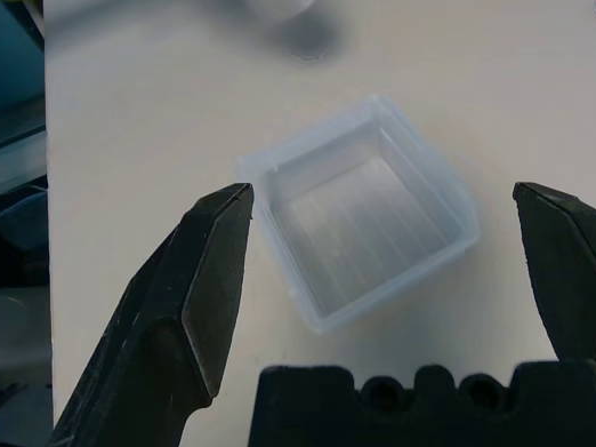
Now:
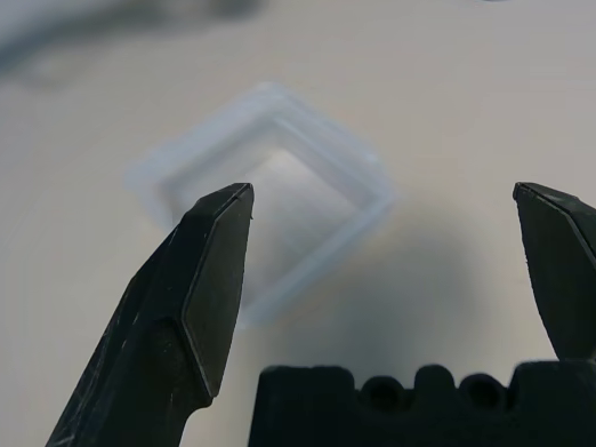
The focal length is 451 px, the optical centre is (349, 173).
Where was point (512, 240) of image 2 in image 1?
hidden
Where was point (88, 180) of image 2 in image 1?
[202, 155]
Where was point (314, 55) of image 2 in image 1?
[425, 62]
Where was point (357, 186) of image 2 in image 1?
[449, 215]
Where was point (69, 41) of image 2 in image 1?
[196, 10]
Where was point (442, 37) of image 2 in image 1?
[562, 63]
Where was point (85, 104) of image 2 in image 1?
[205, 78]
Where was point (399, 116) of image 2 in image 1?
[502, 145]
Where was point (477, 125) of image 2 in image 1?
[584, 171]
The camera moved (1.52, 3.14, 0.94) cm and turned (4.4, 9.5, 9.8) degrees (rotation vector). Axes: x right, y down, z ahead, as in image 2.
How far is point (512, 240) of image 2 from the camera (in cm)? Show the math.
Same point in image 1: hidden, so can't triangulate
Estimated depth ≈ 23.5 cm
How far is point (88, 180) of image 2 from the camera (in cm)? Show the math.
Same point in image 1: (202, 155)
Lens distortion: small
Corrected for the turn = (202, 155) rotated by (-4.4, -9.5, -9.8) degrees = (116, 223)
Parallax in y = 223 − 180 = 43 px
Pixels from centre = 223 − 173 = 50 px
Depth = (focal length × move down − pixels from centre × move ahead) ÷ parallax = (451 × 3.14 − 50 × 0.94) ÷ 43 = (1416.14 − 47) ÷ 43 = 1369.14 ÷ 43 = 31.8 cm
